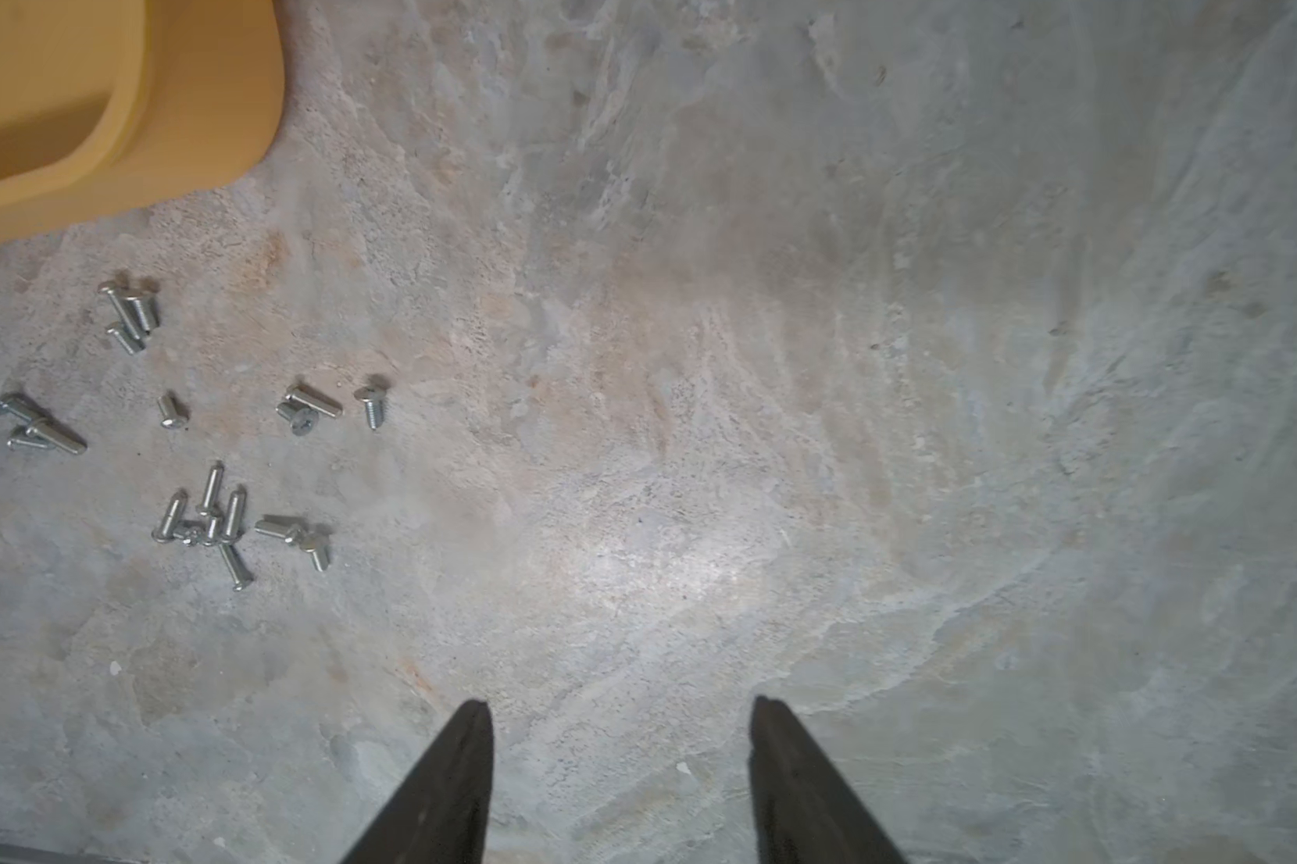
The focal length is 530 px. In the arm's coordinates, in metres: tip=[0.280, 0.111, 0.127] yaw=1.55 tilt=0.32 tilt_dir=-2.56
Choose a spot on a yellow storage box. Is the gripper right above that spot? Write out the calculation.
Yellow storage box: pixel (88, 58)
Where the gripper would land: (678, 498)
Offset right in the picture ≈ -0.232 m
Offset up in the picture ≈ 0.156 m
Picture right, in the arm's axes = (cos(yaw), sin(yaw)) = (cos(1.55), sin(1.55)) = (0.021, 1.000)
Picture up, in the arm's axes = (-sin(yaw), cos(yaw)) = (-1.000, 0.021)
Move = offset right × picture right + offset up × picture up = -0.232 × (0.021, 1.000) + 0.156 × (-1.000, 0.021) = (-0.161, -0.229) m
Target = tip + move = (0.280, 0.111) + (-0.161, -0.229) = (0.119, -0.118) m
Distance to move = √((-0.161)² + (-0.229)²) = 0.280 m
Lined up (within 0.02 m)? 0.280 ≥ 0.02, so no
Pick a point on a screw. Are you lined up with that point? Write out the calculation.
Screw: pixel (108, 289)
Where the gripper would land: (678, 498)
Offset right in the picture ≈ -0.244 m
Offset up in the picture ≈ 0.075 m
Picture right, in the arm's axes = (cos(yaw), sin(yaw)) = (cos(1.55), sin(1.55)) = (0.021, 1.000)
Picture up, in the arm's axes = (-sin(yaw), cos(yaw)) = (-1.000, 0.021)
Move = offset right × picture right + offset up × picture up = -0.244 × (0.021, 1.000) + 0.075 × (-1.000, 0.021) = (-0.080, -0.242) m
Target = tip + move = (0.280, 0.111) + (-0.080, -0.242) = (0.200, -0.131) m
Distance to move = √((-0.080)² + (-0.242)²) = 0.255 m
Lined up (within 0.02 m)? 0.255 ≥ 0.02, so no
